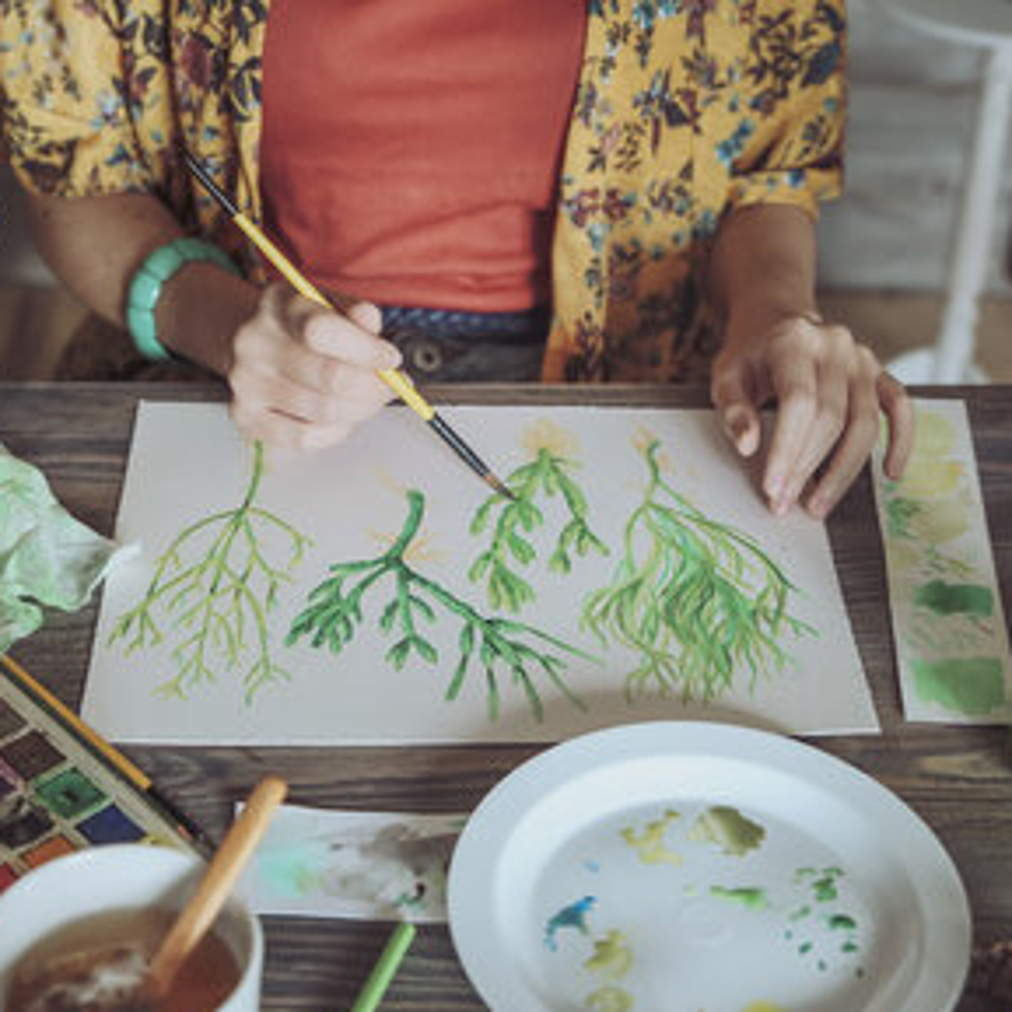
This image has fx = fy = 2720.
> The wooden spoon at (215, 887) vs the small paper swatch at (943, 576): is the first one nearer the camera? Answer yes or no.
yes
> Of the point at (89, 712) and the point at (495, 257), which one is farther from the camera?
the point at (495, 257)
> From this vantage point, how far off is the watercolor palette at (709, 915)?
96.1 cm
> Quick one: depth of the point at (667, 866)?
97.8 cm
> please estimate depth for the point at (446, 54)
132.7 cm
